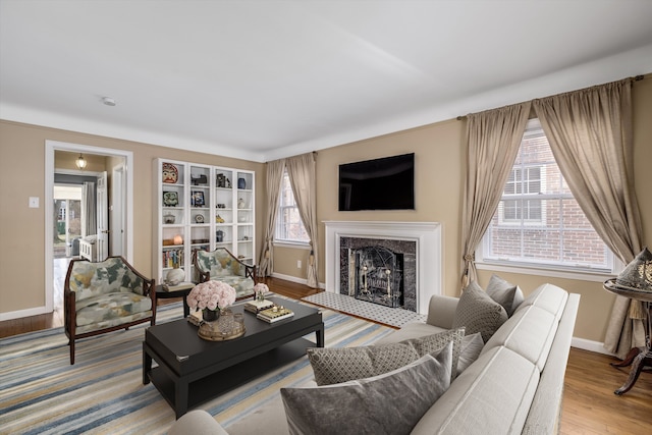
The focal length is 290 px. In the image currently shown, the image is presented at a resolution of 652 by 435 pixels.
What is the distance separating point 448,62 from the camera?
8.50 feet

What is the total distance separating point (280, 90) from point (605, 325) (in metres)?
3.81

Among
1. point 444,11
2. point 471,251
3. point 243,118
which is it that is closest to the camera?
point 444,11

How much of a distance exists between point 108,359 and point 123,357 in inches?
4.4

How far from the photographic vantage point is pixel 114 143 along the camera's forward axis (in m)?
4.30

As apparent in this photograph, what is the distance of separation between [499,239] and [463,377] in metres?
2.82

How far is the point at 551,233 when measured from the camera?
9.79 feet

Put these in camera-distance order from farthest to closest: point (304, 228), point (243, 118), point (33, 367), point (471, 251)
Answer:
1. point (304, 228)
2. point (243, 118)
3. point (471, 251)
4. point (33, 367)

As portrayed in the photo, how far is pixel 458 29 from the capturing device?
213 centimetres

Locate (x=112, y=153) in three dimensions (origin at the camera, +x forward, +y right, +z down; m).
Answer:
(4.30, -3.12, -0.94)

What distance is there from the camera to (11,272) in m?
3.59

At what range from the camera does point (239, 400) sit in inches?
79.9

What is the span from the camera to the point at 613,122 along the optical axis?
2.50 m

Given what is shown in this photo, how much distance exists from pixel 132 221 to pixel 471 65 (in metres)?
4.81

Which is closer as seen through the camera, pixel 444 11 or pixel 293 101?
pixel 444 11

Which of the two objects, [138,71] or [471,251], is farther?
[471,251]

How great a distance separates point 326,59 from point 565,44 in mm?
1893

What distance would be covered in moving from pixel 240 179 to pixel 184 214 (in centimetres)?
126

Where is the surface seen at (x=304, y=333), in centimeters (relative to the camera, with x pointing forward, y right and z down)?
(250, -19, 98)

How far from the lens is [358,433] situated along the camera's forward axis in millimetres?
743

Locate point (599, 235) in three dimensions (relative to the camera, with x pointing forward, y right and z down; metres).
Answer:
(2.61, 2.42, 0.16)

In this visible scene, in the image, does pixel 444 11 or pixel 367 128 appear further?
pixel 367 128

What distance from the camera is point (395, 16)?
1.99 m
